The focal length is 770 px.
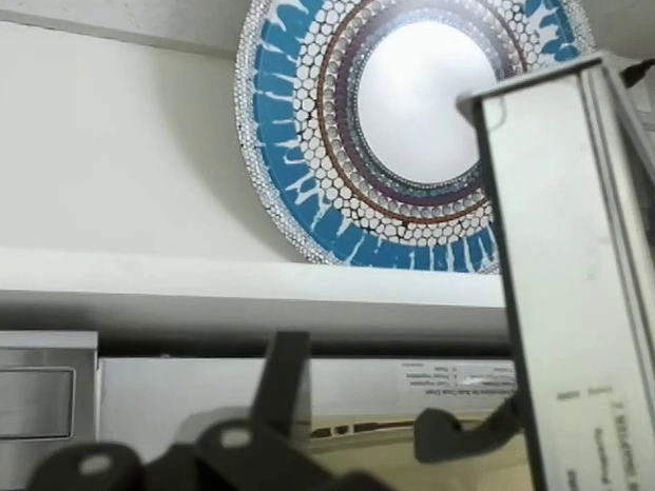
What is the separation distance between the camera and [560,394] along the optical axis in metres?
0.16

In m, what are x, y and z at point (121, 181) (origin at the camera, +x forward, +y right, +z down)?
(0.759, -0.197, -0.061)

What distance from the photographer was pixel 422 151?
815 mm

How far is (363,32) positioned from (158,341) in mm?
485

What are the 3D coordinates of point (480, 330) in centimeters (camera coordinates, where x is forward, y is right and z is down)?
(43.8, 8.8, 4.9)

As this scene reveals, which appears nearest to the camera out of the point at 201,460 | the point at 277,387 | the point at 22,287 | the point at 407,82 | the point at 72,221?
the point at 201,460

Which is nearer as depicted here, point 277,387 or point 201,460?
point 201,460

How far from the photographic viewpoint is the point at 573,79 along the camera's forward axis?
182mm

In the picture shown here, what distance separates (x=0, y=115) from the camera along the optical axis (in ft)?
2.43

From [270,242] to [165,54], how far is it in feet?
0.75

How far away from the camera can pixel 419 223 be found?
2.690 feet

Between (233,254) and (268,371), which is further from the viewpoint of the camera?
(233,254)

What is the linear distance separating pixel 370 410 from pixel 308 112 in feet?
1.38

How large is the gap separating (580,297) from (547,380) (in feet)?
0.06

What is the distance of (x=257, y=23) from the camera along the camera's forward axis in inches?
28.96

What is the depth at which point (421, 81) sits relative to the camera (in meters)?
0.81

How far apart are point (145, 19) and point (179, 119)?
4.37 inches

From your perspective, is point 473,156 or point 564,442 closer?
point 564,442

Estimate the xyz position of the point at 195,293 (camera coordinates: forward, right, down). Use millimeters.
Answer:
(347, -58, 22)

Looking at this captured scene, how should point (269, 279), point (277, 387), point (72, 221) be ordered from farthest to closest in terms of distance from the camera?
point (72, 221) → point (269, 279) → point (277, 387)

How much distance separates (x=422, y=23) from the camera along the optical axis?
0.80 metres

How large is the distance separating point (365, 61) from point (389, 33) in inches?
1.56

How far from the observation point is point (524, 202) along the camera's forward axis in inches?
7.00
